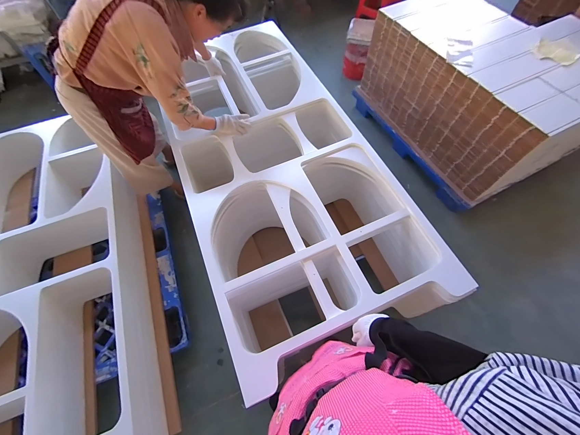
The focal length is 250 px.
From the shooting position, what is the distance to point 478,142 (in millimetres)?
1292

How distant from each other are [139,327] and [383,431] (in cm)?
114.0

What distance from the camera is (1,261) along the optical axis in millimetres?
1102

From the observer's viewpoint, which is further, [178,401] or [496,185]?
[496,185]

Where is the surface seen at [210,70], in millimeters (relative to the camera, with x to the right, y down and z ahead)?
(-436, -802, 1368)

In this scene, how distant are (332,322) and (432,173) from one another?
3.961 feet

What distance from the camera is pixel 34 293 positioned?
3.308ft

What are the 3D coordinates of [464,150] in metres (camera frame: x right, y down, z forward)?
(0.959, -0.367, 1.379)

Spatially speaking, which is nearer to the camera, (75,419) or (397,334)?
(397,334)

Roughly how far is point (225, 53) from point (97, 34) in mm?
860

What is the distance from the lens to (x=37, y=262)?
1.239 metres

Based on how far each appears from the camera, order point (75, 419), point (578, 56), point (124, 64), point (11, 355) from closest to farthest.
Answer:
point (124, 64) → point (75, 419) → point (11, 355) → point (578, 56)

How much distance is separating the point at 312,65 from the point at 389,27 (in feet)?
2.196

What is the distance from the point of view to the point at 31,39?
1.742m

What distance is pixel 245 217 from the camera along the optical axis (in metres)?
1.220

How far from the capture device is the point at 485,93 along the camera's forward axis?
1201 millimetres

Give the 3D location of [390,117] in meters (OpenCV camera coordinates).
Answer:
(0.708, -0.707, 1.768)

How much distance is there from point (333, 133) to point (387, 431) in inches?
51.23

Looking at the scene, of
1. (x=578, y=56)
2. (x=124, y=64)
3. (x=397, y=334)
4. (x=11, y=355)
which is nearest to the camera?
(x=397, y=334)

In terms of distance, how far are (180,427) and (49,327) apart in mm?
674

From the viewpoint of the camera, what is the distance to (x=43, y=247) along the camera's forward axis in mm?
1272

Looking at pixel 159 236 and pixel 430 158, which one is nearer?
pixel 159 236

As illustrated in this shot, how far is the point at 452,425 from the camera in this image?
0.203 meters
